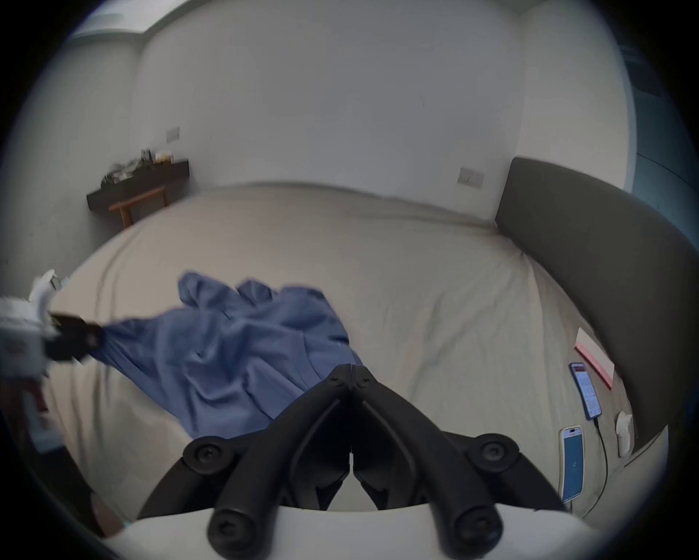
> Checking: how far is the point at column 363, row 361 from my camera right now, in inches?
Looks like 11.6 inches.
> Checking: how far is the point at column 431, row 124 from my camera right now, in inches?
Looks like 35.9 inches.
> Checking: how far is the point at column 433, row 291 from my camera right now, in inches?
Looks like 17.9 inches.
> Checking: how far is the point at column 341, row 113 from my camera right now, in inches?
Looks like 37.0 inches.
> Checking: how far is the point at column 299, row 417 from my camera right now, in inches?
Looks like 2.5 inches.
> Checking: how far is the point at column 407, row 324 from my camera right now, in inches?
Looks like 14.4 inches.
